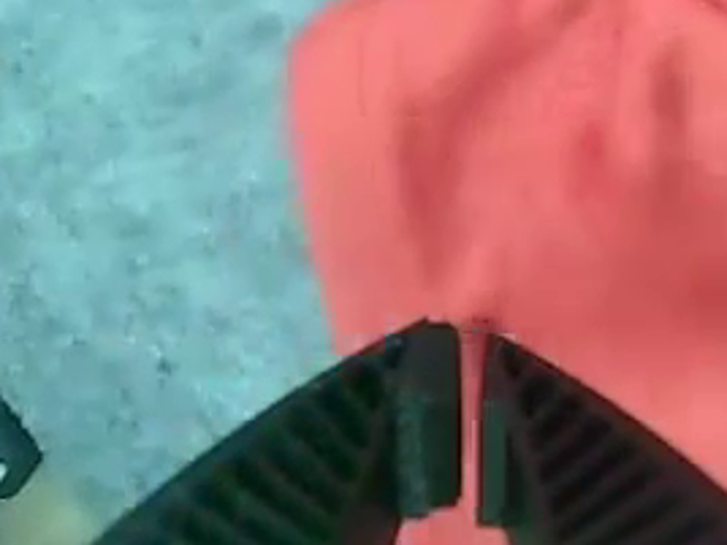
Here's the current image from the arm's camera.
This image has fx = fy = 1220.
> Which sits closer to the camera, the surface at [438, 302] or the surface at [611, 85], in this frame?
surface at [611, 85]
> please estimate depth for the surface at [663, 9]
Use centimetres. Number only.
14.3
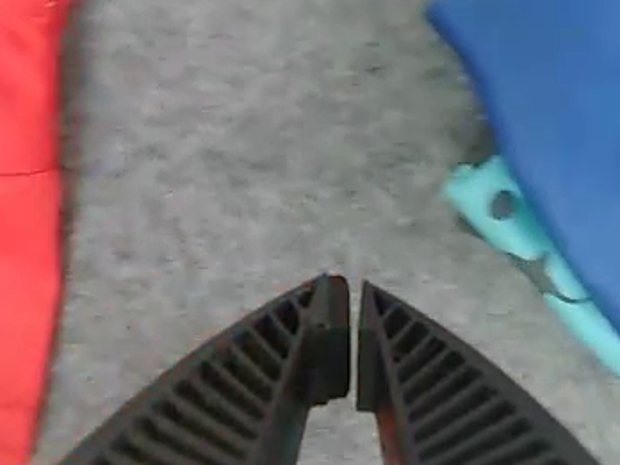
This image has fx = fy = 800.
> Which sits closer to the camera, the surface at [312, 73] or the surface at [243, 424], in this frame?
surface at [243, 424]
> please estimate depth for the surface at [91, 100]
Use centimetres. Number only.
28.7
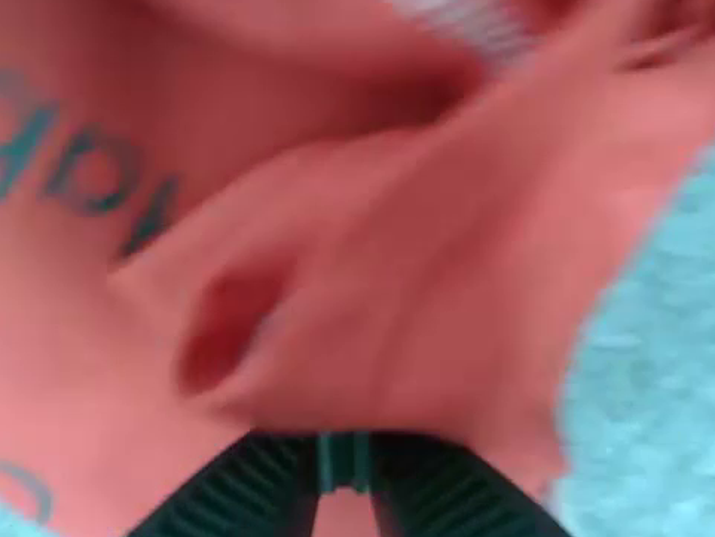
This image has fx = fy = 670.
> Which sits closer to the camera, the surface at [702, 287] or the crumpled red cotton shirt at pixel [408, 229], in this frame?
crumpled red cotton shirt at pixel [408, 229]
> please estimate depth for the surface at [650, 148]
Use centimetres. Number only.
11.2
